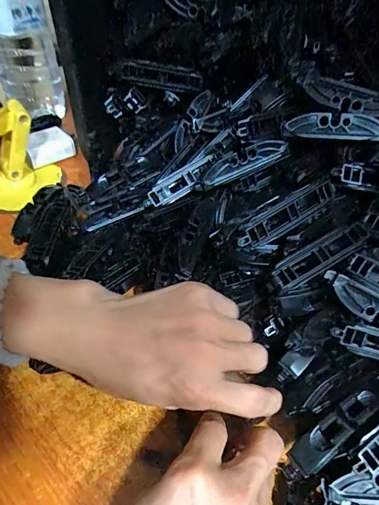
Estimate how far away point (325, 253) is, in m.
0.23
